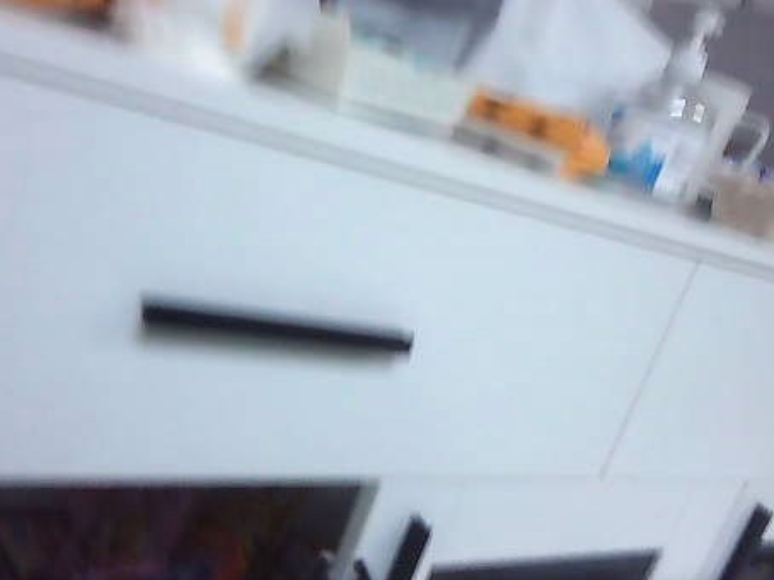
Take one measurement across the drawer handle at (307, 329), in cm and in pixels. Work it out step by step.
Actual size: about 15.1 cm
Opposite edges: (142, 312), (412, 341)
Size in the image = sqrt((412 - 142)^2 + (341 - 312)^2) = 272 px
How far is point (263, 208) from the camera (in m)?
0.390
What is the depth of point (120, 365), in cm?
38.3
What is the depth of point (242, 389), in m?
0.421
